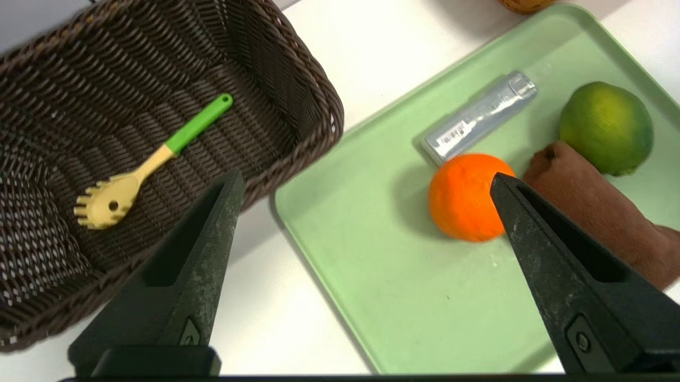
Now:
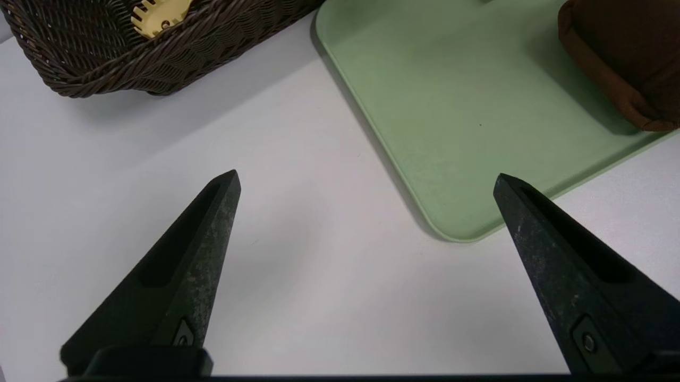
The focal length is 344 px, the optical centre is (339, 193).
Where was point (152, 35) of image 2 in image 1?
[99, 225]
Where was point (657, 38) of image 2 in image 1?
[600, 237]
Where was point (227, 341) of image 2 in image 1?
out of view
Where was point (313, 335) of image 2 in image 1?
out of view
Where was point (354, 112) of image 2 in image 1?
[321, 289]
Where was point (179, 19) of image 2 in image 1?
[129, 205]
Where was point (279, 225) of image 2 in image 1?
out of view
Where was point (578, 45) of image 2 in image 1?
hidden
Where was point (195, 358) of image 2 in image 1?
on the gripper
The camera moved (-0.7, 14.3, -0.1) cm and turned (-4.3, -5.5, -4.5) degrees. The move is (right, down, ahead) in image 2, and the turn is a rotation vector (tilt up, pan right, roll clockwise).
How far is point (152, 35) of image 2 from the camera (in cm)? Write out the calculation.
Match in image 1: (99, 225)
Lens distortion: small
Corrected for the turn = (99, 225) rotated by (4.3, 5.5, 4.5) degrees = (145, 181)
Shift in y = 181 − 35 = 146 px
Pixels from centre = 181 − 193 = -12 px
Depth = (focal length × move down − pixels from centre × move ahead) / shift = (344 × 14.3 − (-12) × (-0.1)) / 146 = (4919.2 − 1.2) / 146 = 4918 / 146 = 33.7 cm
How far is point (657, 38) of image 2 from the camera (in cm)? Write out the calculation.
Match in image 1: (600, 237)
Lens distortion: small
Corrected for the turn = (600, 237) rotated by (4.3, 5.5, 4.5) degrees = (650, 237)
Shift in y = 237 − 38 = 199 px
Pixels from centre = 237 − 193 = 44 px
Depth = (focal length × move down − pixels from centre × move ahead) / shift = (344 × 14.3 − 44 × (-0.1)) / 199 = (4919.2 − (-4.4)) / 199 = 4923.6 / 199 = 24.7 cm
